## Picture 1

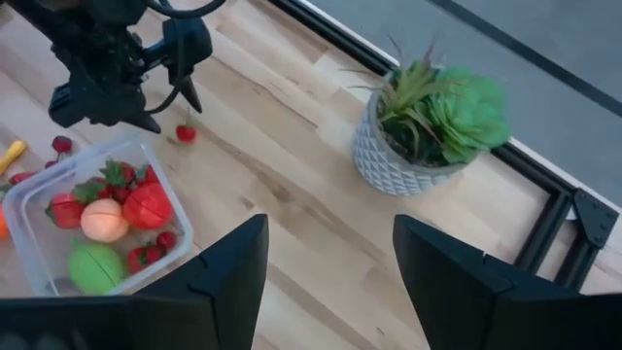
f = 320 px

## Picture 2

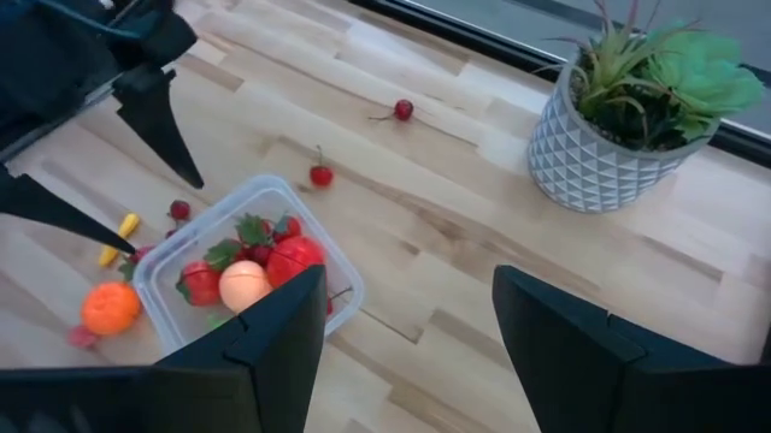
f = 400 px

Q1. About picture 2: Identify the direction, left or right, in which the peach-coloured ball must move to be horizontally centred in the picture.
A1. Right.

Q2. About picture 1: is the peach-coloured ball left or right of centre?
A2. Left.

